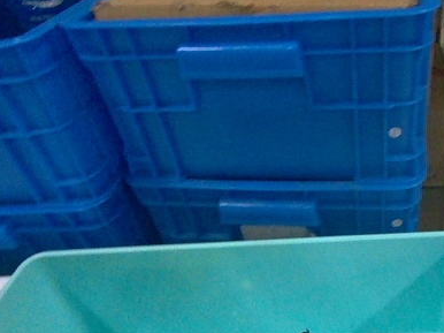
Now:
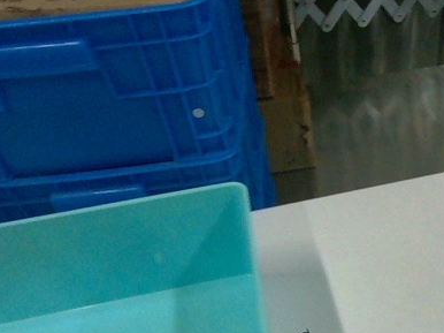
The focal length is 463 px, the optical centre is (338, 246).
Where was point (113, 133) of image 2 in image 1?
[297, 144]
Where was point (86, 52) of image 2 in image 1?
[297, 56]
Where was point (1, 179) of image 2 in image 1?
[175, 178]
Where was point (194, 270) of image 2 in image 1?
[382, 319]
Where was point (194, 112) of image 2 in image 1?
[391, 131]
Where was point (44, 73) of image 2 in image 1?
[247, 75]
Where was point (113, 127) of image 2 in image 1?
[299, 138]
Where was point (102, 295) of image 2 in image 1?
[276, 330]
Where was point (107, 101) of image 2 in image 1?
[301, 111]
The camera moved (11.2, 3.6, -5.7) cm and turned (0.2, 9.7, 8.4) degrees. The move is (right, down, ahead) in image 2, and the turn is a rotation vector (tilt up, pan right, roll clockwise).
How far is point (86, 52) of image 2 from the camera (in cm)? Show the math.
In image 1: (297, 56)
Lens distortion: small
Without the rotation = (297, 56) rotated by (-0.2, -9.7, -8.4) degrees = (188, 65)
Disparity in x = 188 - 86 = 102 px
Pixels from centre = 188 - 338 = -150 px
Depth = (focal length × move right - pixels from centre × move ahead) / disparity = (463 × 11.2 - (-150) × (-5.7)) / 102 = (5185.6 - 855) / 102 = 4330.6 / 102 = 42.5 cm
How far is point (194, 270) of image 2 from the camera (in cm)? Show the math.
In image 1: (382, 319)
Lens distortion: small
Without the rotation = (382, 319) rotated by (-0.2, -9.7, -8.4) degrees = (314, 319)
Disparity in x = 314 - 194 = 120 px
Pixels from centre = 314 - 338 = -24 px
Depth = (focal length × move right - pixels from centre × move ahead) / disparity = (463 × 11.2 - (-24) × (-5.7)) / 120 = (5185.6 - 136.8) / 120 = 5048.8 / 120 = 42.1 cm
